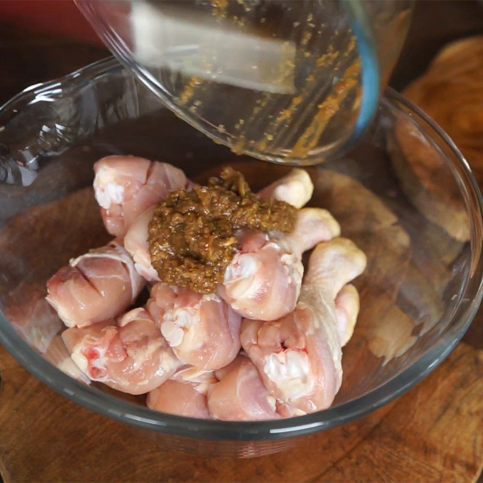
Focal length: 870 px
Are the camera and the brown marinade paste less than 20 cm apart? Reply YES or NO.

NO.

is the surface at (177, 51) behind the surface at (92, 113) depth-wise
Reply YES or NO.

NO.

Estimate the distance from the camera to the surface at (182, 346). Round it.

Close to 54 cm.

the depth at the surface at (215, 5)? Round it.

Around 48 cm.

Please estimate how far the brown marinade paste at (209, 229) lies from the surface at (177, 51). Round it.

About 11 cm, straight-line.

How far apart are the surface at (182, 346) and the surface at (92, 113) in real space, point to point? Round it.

approx 19 cm

